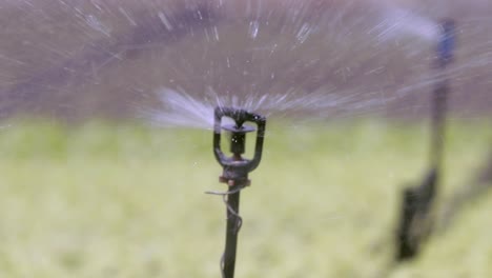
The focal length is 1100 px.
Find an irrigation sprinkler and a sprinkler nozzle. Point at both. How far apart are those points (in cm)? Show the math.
Irrigation sprinkler: at (430, 182), depth ≈ 138.6 cm
Sprinkler nozzle: at (238, 143), depth ≈ 78.9 cm
Difference across the image ≈ 24.5 cm
Depth difference = 138.6 − 78.9 = 59.7 cm
Distance = √(difference across the image² + depth difference²) = √(24.5² + 59.7²) = 64.5 cm
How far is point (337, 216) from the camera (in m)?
1.435
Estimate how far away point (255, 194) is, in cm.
149.9
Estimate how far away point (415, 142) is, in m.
1.553
